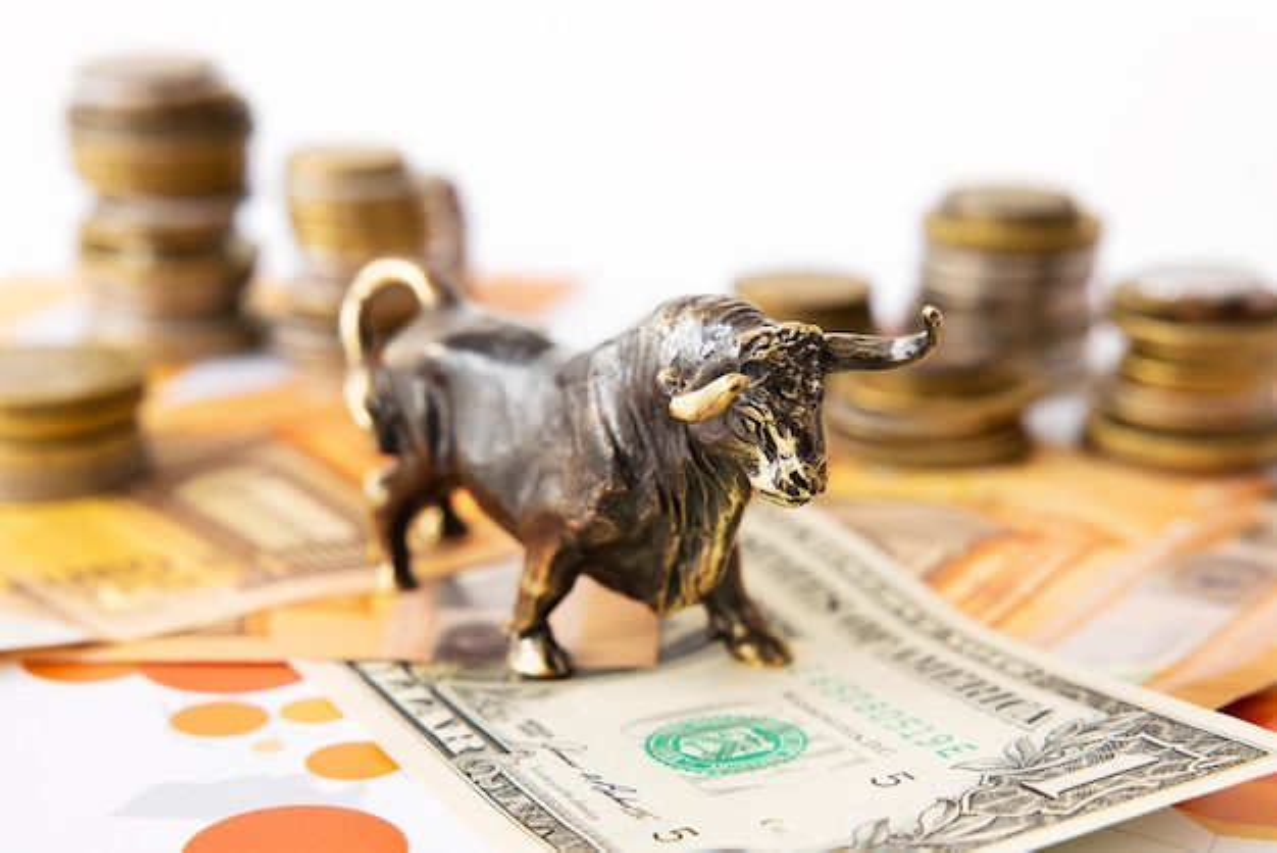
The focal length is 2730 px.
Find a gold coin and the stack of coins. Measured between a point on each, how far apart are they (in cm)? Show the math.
Gold coin: pixel (174, 266), depth ≈ 39.6 cm
Stack of coins: pixel (164, 203), depth ≈ 39.2 cm
Difference across the image ≈ 0.9 cm
Depth difference = 39.6 − 39.2 = 0.4 cm
Straight-line distance = √(difference across the image² + depth difference²) = √(0.9² + 0.4²) = 1.0 cm
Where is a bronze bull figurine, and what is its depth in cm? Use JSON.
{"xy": [602, 441], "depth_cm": 27.3}
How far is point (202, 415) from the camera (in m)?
0.374
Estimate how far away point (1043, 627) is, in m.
0.301
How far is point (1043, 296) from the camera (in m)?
0.377
